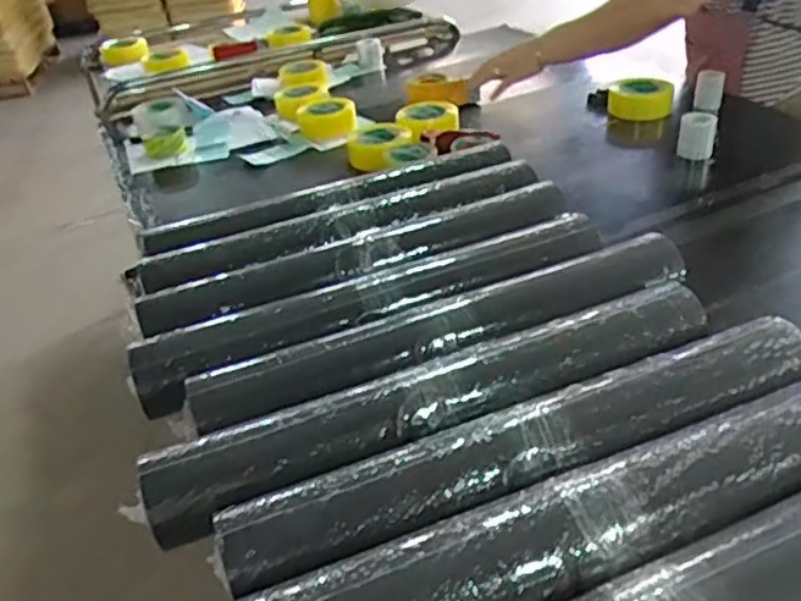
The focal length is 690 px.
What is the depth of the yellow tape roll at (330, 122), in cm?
150.0
